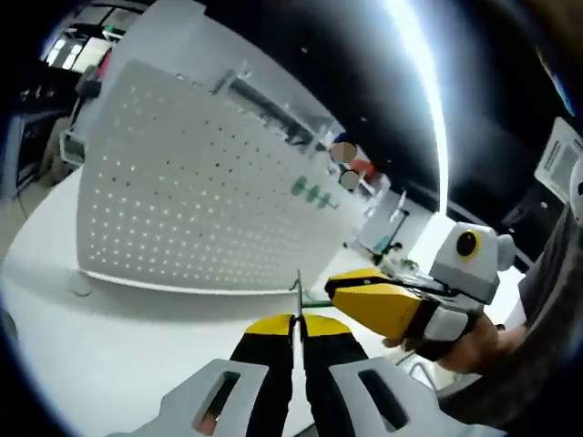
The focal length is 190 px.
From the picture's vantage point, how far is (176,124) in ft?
0.687

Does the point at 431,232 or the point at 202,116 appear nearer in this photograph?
the point at 202,116

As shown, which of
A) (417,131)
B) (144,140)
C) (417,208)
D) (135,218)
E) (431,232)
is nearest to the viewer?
(144,140)

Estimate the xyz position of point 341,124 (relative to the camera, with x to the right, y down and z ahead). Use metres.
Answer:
(0.930, -1.934, 3.387)

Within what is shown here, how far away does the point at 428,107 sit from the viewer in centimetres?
174.1

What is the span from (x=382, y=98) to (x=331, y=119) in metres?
0.904

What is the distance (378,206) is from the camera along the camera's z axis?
501.9 cm

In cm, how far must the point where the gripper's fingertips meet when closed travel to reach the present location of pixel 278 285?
45.6

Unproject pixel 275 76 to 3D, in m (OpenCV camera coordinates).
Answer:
(-0.279, -2.223, 2.313)

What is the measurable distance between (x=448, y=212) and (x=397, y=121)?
3.112 meters

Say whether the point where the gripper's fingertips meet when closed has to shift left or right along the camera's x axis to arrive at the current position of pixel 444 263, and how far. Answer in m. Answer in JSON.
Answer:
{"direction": "right", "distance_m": 0.144}

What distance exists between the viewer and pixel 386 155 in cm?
361.2

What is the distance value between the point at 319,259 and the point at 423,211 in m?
5.121

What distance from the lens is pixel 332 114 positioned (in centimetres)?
319.5

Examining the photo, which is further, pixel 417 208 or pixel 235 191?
pixel 417 208

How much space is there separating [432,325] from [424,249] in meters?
5.214

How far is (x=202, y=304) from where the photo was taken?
1.196ft

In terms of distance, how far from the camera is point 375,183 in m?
4.728

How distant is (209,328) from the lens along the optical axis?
317mm

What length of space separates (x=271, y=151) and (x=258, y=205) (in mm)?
107

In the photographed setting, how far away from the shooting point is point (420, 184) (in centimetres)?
386.2

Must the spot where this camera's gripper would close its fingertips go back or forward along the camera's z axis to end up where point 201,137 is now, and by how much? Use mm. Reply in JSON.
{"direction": "forward", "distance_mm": 119}

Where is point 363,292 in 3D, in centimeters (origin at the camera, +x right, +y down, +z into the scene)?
(3.4, 3.4, 8.5)

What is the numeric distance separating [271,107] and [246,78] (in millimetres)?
674

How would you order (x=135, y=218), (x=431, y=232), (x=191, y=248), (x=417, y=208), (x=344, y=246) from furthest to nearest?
1. (x=417, y=208)
2. (x=431, y=232)
3. (x=344, y=246)
4. (x=191, y=248)
5. (x=135, y=218)

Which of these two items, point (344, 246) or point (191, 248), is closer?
point (191, 248)

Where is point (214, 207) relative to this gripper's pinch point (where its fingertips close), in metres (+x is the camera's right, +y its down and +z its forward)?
(-0.136, -0.077, 0.193)
